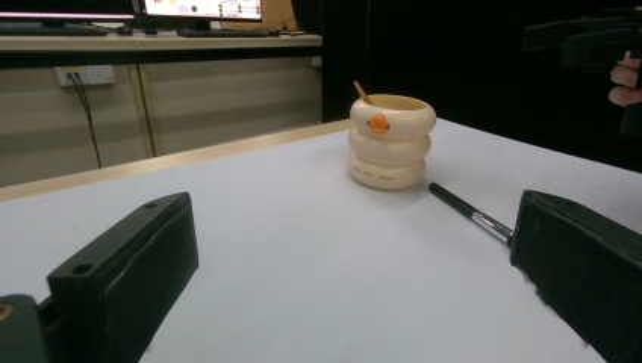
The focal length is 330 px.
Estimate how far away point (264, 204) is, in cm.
36.1
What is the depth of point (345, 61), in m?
1.480
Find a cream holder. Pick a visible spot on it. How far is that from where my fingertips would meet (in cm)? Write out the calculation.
Where the fingertips would meet: pixel (349, 203), depth ≈ 11.4 cm
Cream holder: pixel (388, 138), depth ≈ 36.7 cm
Ahead = object depth − fingertip depth = 36.7 − 11.4 = 25.3 cm
Right of the fingertips ≈ 6.5 cm
Down from the fingertips ≈ -5.6 cm
Distance = √(ahead² + right² + down²) = √(25.3² + 6.5² + (-5.6)²) = 26.7 cm
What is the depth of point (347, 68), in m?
1.500
